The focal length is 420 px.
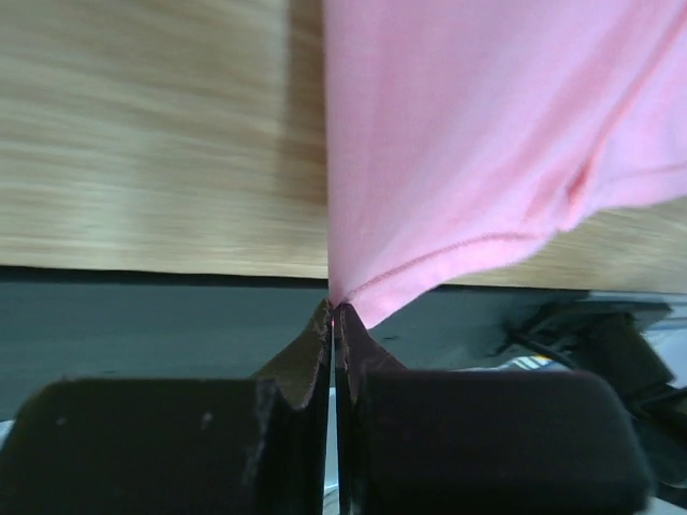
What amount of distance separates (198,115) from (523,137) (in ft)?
0.375

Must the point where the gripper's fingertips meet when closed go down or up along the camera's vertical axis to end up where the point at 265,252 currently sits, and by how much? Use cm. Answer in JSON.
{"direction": "up", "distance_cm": 2.1}

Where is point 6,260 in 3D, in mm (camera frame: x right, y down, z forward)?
(-102, 0, 126)

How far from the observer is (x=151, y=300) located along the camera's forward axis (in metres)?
0.159

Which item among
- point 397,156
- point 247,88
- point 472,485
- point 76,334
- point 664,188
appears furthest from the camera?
point 664,188

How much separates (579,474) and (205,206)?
125mm

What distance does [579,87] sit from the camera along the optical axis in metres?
0.145

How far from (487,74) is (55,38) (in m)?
0.111

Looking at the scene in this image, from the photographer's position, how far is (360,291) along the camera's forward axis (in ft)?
0.550

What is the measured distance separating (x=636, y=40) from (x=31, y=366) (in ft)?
0.820

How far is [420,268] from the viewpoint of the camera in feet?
0.606

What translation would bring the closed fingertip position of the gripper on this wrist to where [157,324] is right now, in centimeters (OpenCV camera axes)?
(-7.3, 0.8, 2.2)

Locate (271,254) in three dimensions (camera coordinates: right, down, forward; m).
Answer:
(-0.028, -0.002, 0.162)

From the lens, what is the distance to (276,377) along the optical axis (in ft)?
0.272

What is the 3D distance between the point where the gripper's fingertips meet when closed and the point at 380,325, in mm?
92

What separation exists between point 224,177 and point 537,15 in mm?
100

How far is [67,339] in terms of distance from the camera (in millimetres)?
160

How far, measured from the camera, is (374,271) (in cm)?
16.8

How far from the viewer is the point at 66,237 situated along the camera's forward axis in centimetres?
12.6

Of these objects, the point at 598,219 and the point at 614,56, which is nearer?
the point at 614,56

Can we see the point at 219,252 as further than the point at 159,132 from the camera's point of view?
Yes

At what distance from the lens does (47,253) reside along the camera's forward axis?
5.09 inches

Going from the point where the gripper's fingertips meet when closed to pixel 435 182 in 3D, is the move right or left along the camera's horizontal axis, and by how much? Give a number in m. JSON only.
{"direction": "right", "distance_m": 0.037}

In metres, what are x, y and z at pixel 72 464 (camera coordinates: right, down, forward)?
(-0.019, 0.015, 0.030)

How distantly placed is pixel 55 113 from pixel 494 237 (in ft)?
0.561

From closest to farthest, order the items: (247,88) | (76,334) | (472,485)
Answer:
(472,485) → (247,88) → (76,334)

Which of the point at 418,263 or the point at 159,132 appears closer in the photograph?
the point at 159,132
